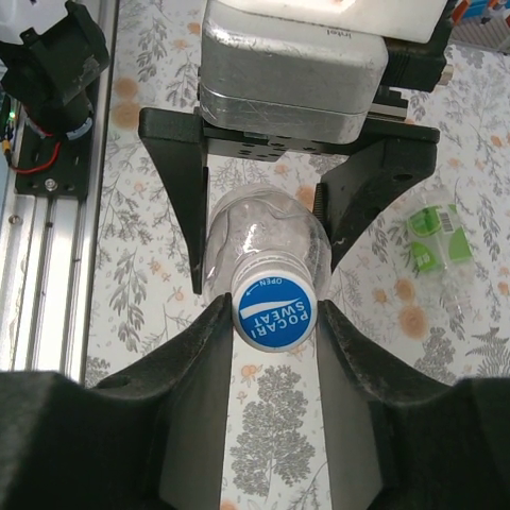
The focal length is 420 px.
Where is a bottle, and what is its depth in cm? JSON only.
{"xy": [268, 252], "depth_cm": 15.9}
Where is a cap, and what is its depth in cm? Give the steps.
Location: (274, 302)
Opposite edges: (272, 251), (276, 350)
Size in pixels = √((276 - 272)² + (350 - 251)²) = 99 px
Actual size ≈ 3.6 cm
Distance from the camera = focal length × actual size / size in pixels = 420 × 3.6 / 99 = 15.3 cm
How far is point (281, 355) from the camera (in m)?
0.47
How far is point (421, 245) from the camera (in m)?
0.54
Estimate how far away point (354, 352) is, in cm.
9.4
